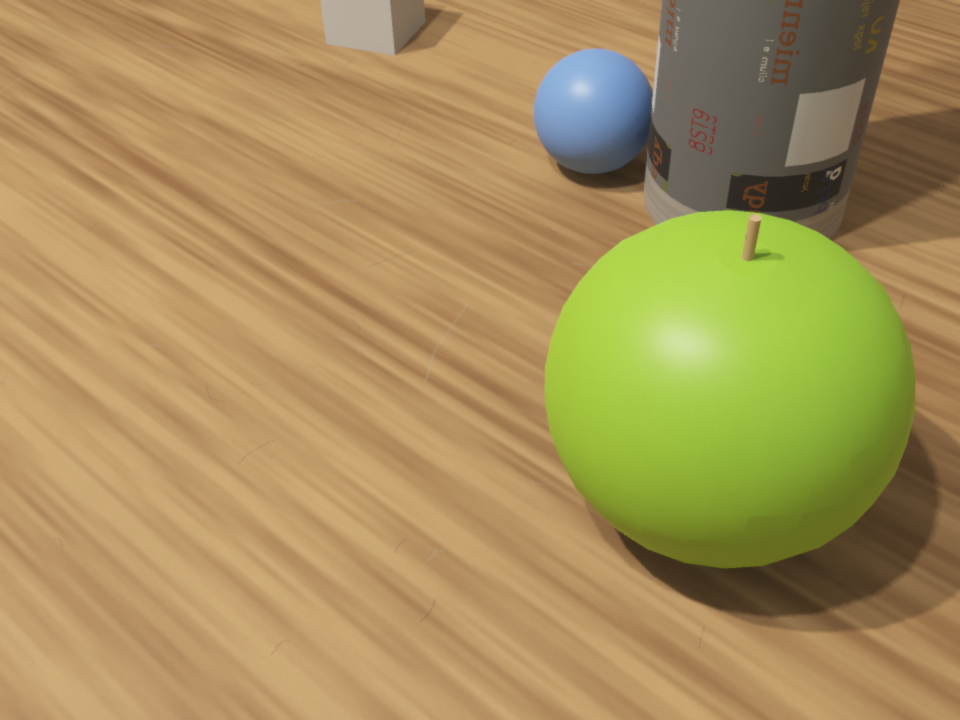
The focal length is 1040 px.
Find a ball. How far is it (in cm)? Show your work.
Location: (593, 111)
Edges: (593, 49), (593, 173)
Size in pixels = 173 - 49 = 124 px
Physical size ~ 4.1 cm
Distance = focal length * physical size / size in pixels = 1040 * 4.1 / 124 = 34.4 cm
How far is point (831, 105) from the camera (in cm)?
30.0
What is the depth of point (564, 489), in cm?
27.1
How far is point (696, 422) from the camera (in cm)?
20.5
